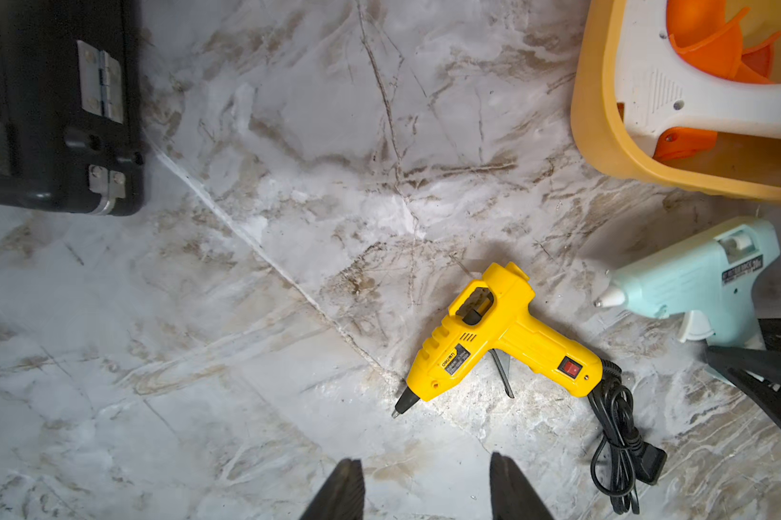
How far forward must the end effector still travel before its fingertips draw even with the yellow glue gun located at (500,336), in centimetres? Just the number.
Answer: 12.0
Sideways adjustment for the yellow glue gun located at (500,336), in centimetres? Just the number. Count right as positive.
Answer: +4.9
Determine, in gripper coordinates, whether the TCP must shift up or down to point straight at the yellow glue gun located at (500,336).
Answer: down
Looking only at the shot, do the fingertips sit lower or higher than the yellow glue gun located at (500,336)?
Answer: lower
